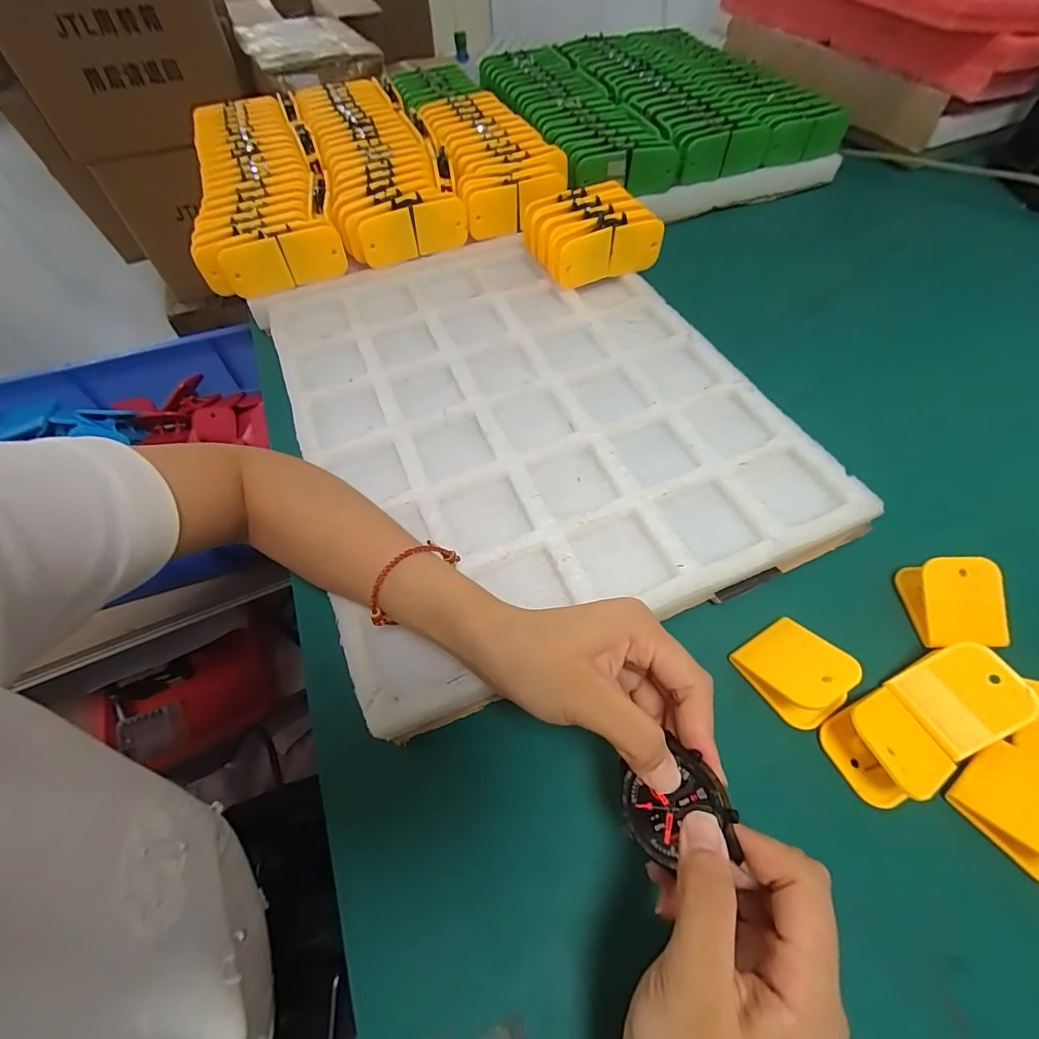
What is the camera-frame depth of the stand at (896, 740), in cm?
25.9
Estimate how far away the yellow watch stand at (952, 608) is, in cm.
30.5
